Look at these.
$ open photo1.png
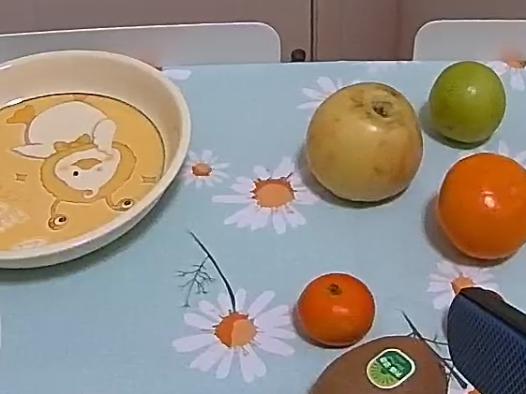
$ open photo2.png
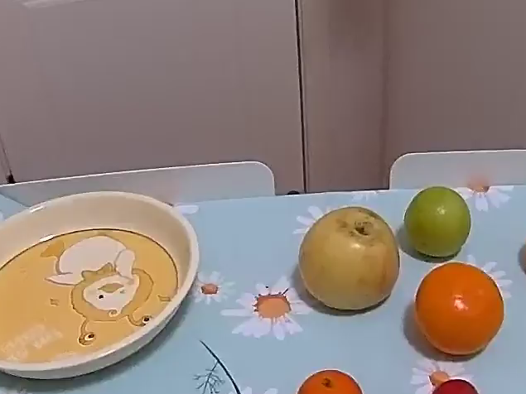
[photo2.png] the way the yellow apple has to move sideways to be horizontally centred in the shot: left.
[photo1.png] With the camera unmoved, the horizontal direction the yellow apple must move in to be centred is left.
